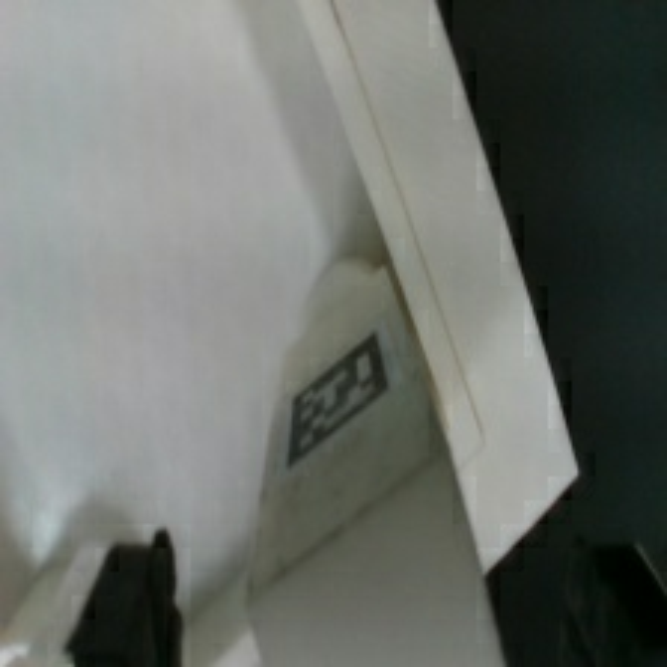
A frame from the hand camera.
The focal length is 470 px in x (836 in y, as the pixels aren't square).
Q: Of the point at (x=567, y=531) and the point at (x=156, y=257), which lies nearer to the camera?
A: The point at (x=156, y=257), I think.
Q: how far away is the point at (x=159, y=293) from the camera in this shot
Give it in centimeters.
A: Estimated at 14.8 cm.
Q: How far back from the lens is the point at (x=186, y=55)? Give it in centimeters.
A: The camera is 13.8 cm from the point at (x=186, y=55).
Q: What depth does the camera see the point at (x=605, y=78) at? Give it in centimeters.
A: Somewhere near 14.5 cm.
